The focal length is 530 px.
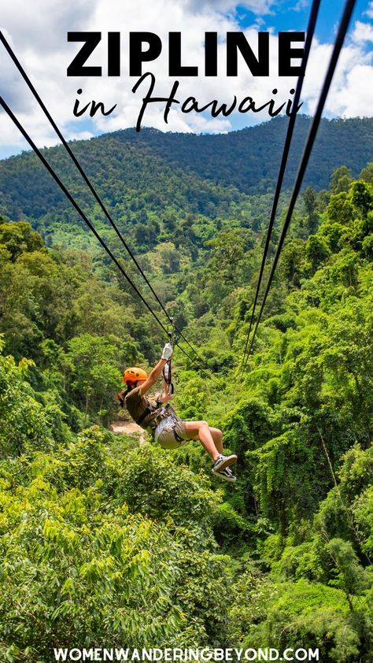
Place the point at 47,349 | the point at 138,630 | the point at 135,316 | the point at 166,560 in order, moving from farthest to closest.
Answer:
the point at 135,316, the point at 47,349, the point at 166,560, the point at 138,630

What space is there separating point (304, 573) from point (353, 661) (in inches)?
106

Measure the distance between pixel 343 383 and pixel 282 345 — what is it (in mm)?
6809

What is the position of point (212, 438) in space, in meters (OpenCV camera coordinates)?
(0.25, 1.06, 5.27)

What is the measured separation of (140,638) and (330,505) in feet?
25.6

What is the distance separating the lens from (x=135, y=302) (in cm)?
5497

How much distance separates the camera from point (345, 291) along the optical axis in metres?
21.0

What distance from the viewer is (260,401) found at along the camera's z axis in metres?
16.3

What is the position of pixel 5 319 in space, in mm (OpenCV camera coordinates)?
(-8729, -590, 25750)

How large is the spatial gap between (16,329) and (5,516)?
21.1 meters

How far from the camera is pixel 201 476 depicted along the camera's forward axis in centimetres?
1227

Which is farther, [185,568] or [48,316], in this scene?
[48,316]

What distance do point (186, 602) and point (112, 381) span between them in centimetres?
2381

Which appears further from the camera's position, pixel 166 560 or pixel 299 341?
pixel 299 341

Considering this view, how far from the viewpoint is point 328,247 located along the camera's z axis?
32594mm

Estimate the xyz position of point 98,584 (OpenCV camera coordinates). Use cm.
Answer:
(-78, 226, 475)

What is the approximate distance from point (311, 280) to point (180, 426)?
26485 millimetres

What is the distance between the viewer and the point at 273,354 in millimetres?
20781

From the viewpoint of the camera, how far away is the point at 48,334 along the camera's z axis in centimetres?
3375

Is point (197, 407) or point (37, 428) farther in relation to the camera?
point (197, 407)

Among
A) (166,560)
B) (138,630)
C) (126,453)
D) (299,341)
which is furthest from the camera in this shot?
(299,341)

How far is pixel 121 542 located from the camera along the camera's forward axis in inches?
205

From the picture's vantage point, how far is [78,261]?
54750mm
